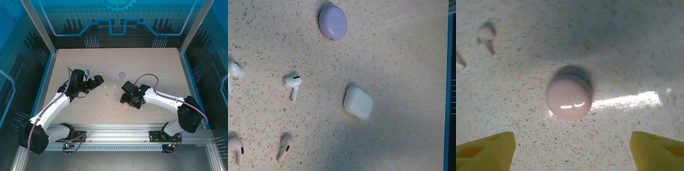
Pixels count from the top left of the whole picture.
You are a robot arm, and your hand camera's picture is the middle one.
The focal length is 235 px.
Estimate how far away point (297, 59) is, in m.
0.307
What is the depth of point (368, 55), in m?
0.421
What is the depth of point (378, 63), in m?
0.443
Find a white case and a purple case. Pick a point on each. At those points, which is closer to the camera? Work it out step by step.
White case: at (358, 102), depth ≈ 36.3 cm
Purple case: at (333, 21), depth ≈ 32.8 cm
Depths: 32.8 < 36.3
Closer: purple case
